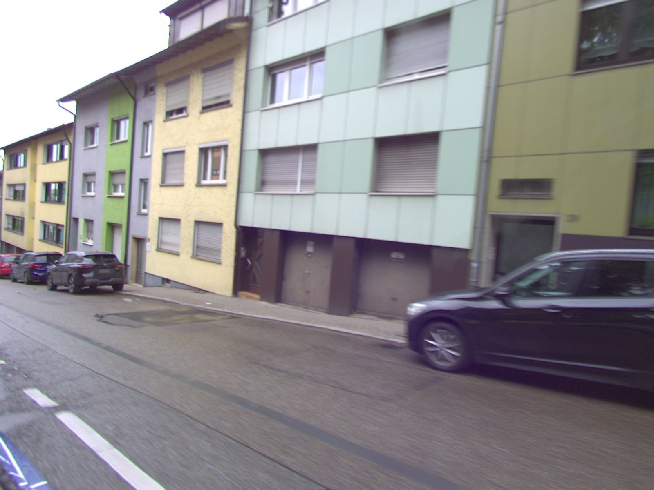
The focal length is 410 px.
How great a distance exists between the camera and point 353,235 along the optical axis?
34.0 ft

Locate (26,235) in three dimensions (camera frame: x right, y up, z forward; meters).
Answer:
(-24.17, 0.71, 33.01)

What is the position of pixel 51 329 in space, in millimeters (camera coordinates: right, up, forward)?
(-5483, -1632, 8171)

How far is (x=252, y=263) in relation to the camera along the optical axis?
45.4ft

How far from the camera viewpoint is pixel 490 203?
26.5 ft

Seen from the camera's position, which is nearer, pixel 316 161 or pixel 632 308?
pixel 632 308

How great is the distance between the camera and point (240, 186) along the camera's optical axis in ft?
44.7

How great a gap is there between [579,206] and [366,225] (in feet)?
15.0

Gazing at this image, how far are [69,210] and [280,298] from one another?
19.8 m

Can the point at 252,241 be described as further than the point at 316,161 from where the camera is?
Yes

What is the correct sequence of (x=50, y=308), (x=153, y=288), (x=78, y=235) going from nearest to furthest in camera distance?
1. (x=50, y=308)
2. (x=153, y=288)
3. (x=78, y=235)

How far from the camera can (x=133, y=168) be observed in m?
19.6

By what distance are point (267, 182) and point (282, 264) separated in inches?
104

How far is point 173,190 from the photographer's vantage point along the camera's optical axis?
16.9 metres

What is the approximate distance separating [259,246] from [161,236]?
6.52m

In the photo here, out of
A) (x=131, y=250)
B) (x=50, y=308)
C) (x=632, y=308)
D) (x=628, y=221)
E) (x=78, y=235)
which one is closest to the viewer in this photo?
(x=632, y=308)

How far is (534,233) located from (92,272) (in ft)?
49.0

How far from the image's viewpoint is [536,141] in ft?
24.8

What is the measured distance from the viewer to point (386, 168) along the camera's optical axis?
10.0m

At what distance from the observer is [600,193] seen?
22.5ft

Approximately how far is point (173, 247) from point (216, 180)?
3248 millimetres

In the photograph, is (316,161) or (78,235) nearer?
(316,161)

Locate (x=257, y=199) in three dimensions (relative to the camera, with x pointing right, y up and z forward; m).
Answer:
(-2.23, 1.41, 13.02)
